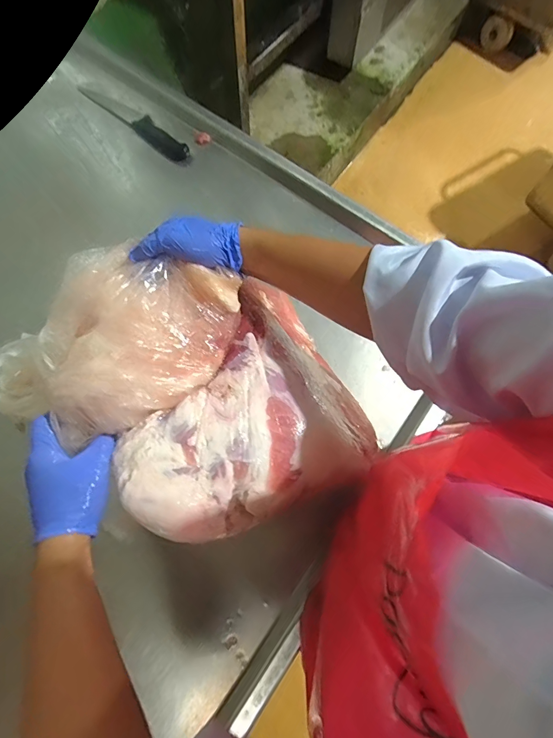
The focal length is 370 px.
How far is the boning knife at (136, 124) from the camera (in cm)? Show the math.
Edges: (83, 86), (186, 164)
True size across the line of sight ≈ 26.8 cm
Size in the image = √((186 − 83)² + (164 − 86)²) = 129 px
Distance = focal length × true size ÷ size in the image = 370 × 26.8 ÷ 129 = 76.9 cm
